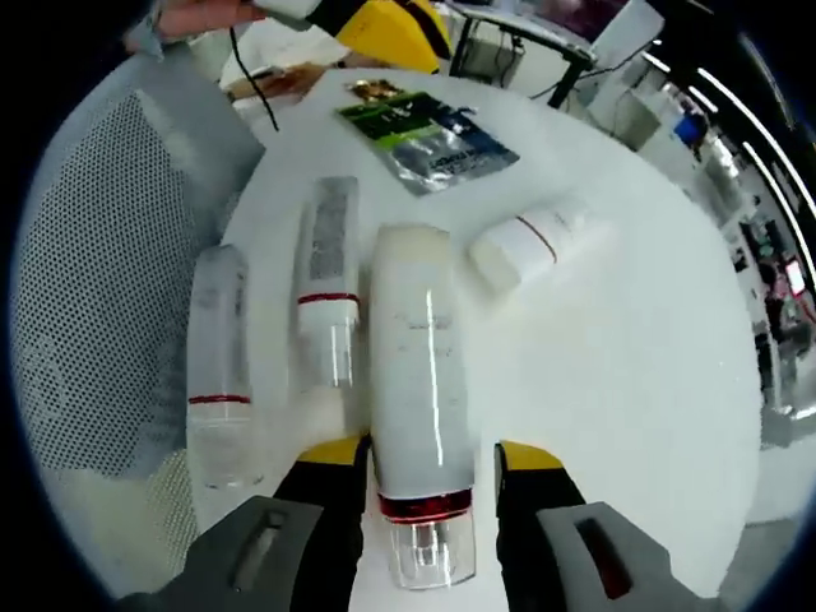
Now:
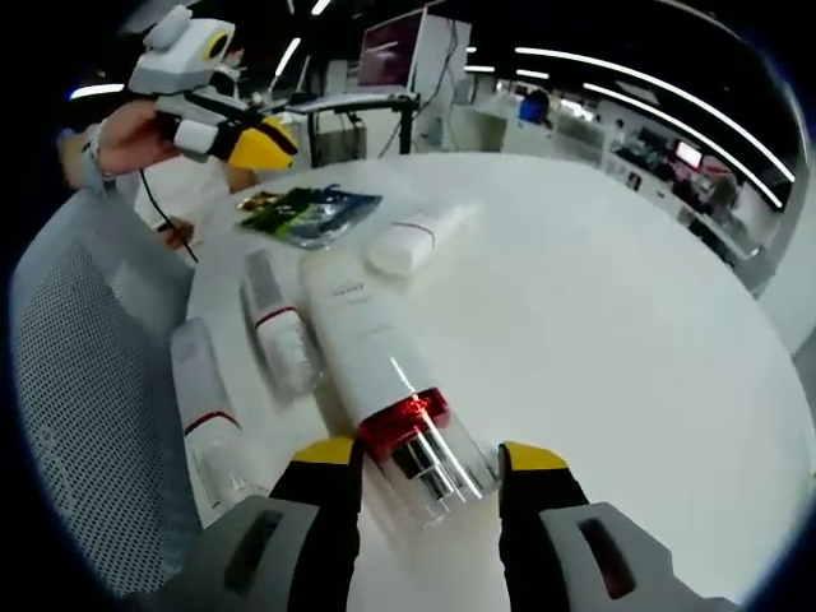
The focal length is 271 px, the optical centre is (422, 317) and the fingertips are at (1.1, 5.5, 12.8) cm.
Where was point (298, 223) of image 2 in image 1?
[408, 143]
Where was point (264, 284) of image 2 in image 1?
[330, 237]
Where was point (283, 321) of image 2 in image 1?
[334, 312]
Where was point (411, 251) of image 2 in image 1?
[523, 271]
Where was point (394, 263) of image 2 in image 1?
[500, 273]
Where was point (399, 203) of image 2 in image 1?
[533, 172]
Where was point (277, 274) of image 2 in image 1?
[350, 228]
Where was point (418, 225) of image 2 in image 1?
[544, 235]
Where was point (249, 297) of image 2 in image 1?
[307, 240]
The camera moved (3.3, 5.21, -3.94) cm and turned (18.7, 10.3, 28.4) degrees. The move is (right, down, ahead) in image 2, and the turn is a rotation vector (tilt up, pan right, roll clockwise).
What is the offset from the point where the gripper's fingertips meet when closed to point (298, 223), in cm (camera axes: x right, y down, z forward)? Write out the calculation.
Match in image 1: (408, 143)
Lens distortion: too large to triangulate
Depth by eye ≈ 25.8 cm
Right of the camera ≈ -13.4 cm
Down from the camera ≈ -10.2 cm
From the fingertips = (right, down, depth) − fingertips = (-13.4, -10.2, 25.8) − (1.1, 5.5, 12.8) = (-14.5, -15.7, 13.0) cm
Between the fingers? no
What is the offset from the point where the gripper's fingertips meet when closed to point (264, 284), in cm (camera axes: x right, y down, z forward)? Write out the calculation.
Match in image 1: (330, 237)
Lens distortion: significant, but it mostly cancels in the depth
Without the rotation = (330, 237) rotated by (-18.7, -10.3, -28.4) degrees = (267, 391)
Disparity in y = 391 − 284 = 107 px
Pixels from centre = 391 − 317 = 74 px
Depth = (focal length × move down − pixels from centre × move ahead) ÷ disparity = (271 × 5.21 − 74 × (-3.94)) ÷ 107 = (1411.91 − (-291.56)) ÷ 107 = 1703.47 ÷ 107 = 15.9 cm
Right of the camera ≈ -10.7 cm
Down from the camera ≈ -2.2 cm
From the fingertips = (right, down, depth) − fingertips = (-10.7, -2.2, 15.9) − (1.1, 5.5, 12.8) = (-11.8, -7.7, 3.1) cm
Between the fingers? no
